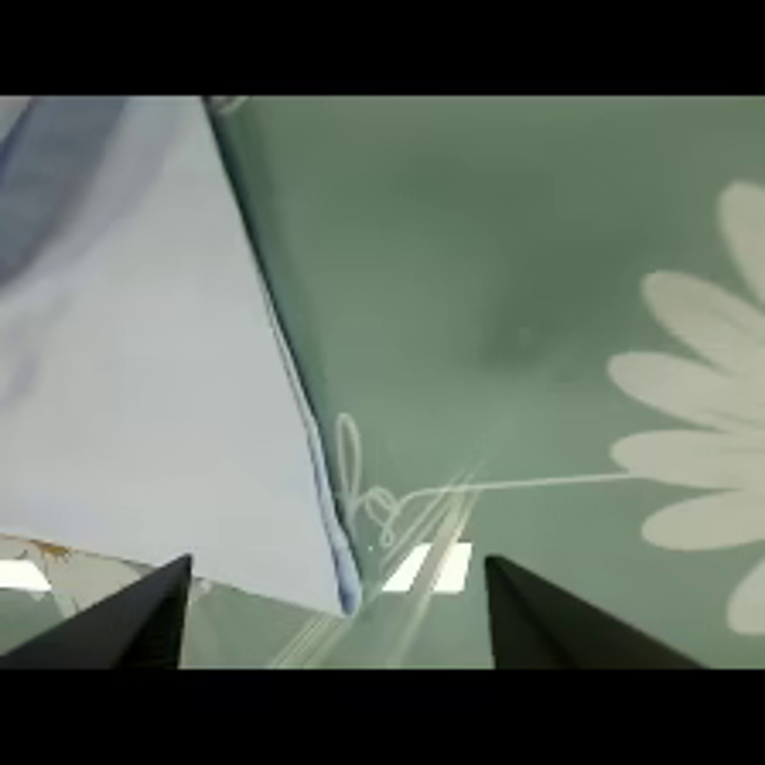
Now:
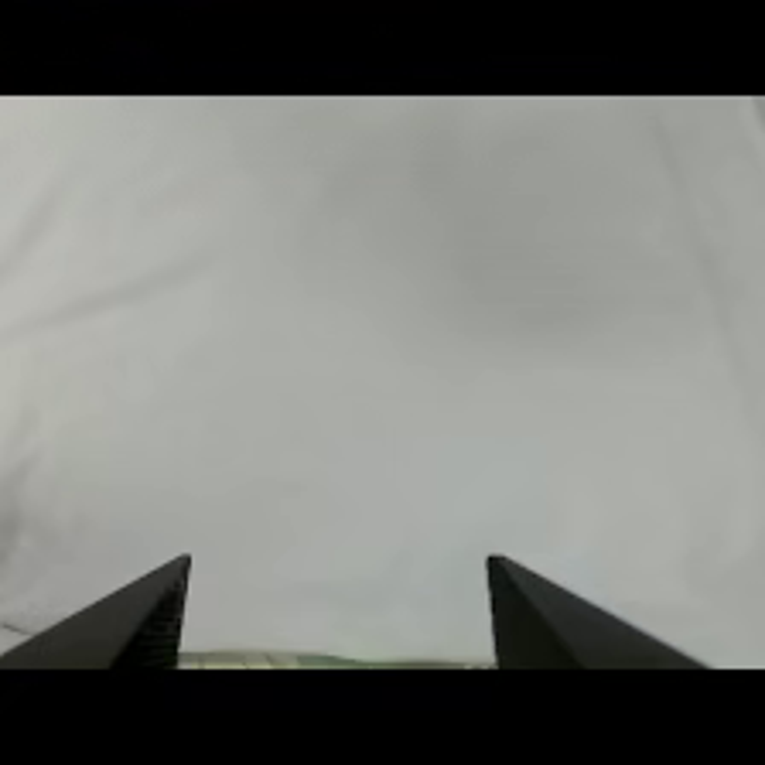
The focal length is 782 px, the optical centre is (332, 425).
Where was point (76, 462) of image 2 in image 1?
out of view
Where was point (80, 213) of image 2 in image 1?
out of view
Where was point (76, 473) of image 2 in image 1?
out of view
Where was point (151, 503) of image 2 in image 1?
out of view
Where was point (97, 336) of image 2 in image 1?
out of view
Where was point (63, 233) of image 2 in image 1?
out of view
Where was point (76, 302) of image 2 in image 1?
out of view
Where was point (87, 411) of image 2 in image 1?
out of view
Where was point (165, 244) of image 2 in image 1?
out of view
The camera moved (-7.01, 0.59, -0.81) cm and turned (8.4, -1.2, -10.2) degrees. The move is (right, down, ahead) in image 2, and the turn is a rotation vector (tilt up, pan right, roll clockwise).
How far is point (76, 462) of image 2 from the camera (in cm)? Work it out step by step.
Same point in image 1: out of view, so can't triangulate
Estimated depth ≈ 39.2 cm
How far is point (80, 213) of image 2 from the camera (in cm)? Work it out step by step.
Same point in image 1: out of view, so can't triangulate
Estimated depth ≈ 34.4 cm
